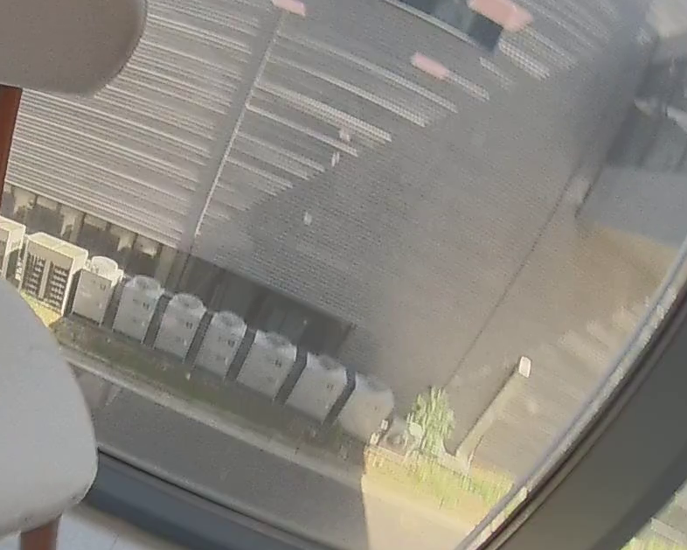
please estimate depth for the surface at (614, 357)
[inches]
around 27.0 inches
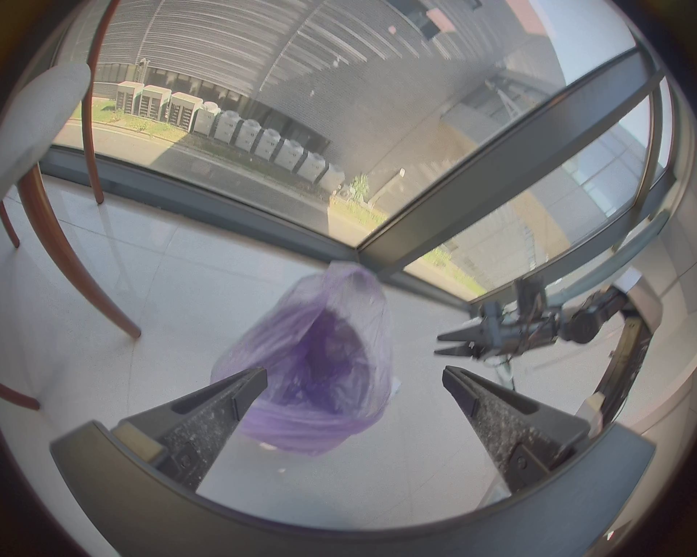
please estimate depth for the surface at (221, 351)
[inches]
around 14.2 inches
